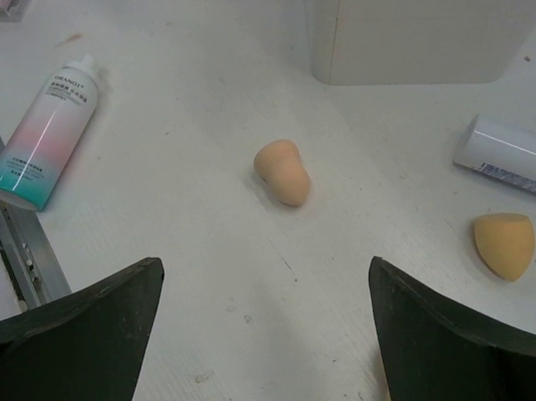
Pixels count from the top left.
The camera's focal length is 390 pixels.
Operator: To line up sideways with the tan egg-shaped sponge @ column 505, row 235, should the gripper move to the left or to the right?
Robot: right
Operator: Is the white tube @ column 514, row 155 within 10 cm of the gripper fingertips along a straight line? Write 1 for yes and 0 for no.
Robot: 0
Operator: Judging by the image, which way, down or up, should the white tube @ column 514, row 155 go to reach the tan egg-shaped sponge @ column 505, row 235?
Robot: down
